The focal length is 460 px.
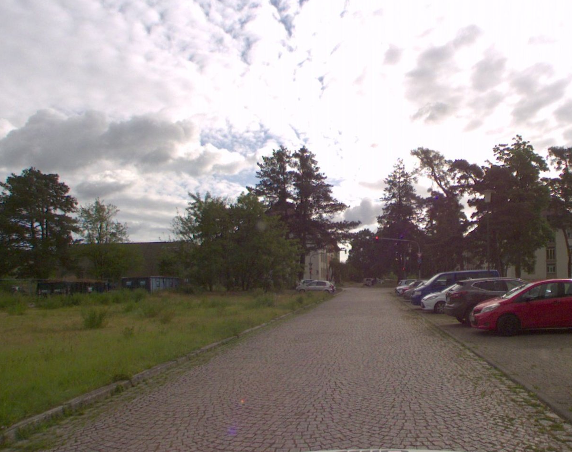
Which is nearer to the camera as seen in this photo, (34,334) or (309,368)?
(309,368)

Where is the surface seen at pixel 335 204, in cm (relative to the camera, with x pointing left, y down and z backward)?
(-806, -323, -7082)

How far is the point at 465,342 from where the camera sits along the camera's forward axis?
1052 cm

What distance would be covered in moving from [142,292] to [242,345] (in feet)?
87.4

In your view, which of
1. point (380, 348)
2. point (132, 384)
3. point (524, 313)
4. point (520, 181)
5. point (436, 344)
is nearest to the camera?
point (132, 384)

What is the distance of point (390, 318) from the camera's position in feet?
57.6

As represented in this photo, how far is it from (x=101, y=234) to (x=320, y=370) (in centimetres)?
7106

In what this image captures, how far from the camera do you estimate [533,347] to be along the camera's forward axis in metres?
9.20

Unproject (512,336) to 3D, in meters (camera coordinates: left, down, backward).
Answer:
(-5.96, 2.84, -11.09)

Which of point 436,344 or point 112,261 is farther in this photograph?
point 112,261

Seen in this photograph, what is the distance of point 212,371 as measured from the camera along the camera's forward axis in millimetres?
8190

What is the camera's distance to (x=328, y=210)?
72.9 m

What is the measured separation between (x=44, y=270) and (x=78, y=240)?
1087cm

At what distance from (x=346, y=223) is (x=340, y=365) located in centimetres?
6086

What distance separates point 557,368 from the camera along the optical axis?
7005 millimetres

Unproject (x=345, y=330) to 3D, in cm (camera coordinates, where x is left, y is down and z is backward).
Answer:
(-183, 308, -1340)

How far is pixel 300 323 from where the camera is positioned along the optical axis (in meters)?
16.9

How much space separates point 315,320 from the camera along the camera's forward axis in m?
17.8

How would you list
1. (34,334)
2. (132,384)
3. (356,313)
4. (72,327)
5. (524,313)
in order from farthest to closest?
1. (356,313)
2. (72,327)
3. (34,334)
4. (524,313)
5. (132,384)

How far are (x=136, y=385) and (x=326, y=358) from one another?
10.9 ft

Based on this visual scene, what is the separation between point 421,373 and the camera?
6.96 meters

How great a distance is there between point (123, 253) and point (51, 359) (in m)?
73.7

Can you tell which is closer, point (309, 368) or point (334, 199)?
point (309, 368)
